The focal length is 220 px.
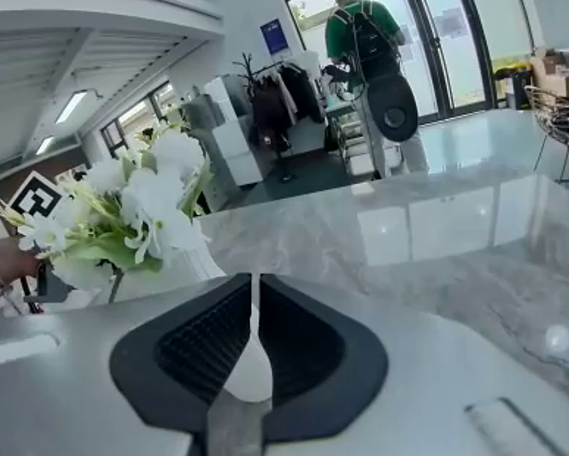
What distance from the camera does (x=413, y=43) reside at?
7.097ft

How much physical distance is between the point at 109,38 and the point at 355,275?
3.368 meters

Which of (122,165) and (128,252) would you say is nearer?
(128,252)

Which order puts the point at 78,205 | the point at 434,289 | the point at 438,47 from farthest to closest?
the point at 438,47 → the point at 434,289 → the point at 78,205

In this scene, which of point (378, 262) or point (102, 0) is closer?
point (378, 262)

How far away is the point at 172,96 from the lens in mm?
3461

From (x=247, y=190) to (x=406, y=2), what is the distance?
11.806ft

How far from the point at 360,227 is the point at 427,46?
11.146ft

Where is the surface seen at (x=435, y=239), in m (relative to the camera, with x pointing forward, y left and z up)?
(0.372, -0.269, -0.031)

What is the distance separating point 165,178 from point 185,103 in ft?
11.696

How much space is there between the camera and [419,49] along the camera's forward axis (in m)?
2.190

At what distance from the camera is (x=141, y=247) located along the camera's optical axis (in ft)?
0.384

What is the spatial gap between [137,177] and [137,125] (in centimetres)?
539.3

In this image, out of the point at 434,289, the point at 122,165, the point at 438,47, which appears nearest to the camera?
the point at 122,165

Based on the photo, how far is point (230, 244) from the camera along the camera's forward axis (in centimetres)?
60.7

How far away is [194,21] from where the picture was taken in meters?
1.866

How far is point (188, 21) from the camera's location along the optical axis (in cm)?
177.4

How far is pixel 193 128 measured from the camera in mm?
3058

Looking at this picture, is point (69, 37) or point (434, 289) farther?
point (69, 37)

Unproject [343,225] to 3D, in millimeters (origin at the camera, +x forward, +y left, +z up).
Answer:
(508, -133, 2)

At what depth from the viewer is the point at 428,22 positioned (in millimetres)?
1916

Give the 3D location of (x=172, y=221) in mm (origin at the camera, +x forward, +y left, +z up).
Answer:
(125, 67, 2)

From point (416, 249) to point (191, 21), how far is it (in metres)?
3.222
